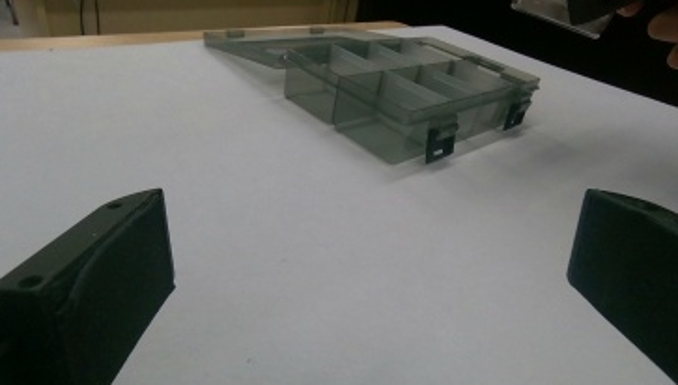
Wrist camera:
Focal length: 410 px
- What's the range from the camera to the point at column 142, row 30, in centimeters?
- 140.9 centimeters from the camera.
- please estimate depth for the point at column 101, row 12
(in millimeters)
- Looks like 1302 millimeters.
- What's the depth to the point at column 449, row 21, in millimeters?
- It's 1239 millimeters away.
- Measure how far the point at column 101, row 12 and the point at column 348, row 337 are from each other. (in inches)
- ~60.4 inches
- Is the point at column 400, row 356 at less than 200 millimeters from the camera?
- yes
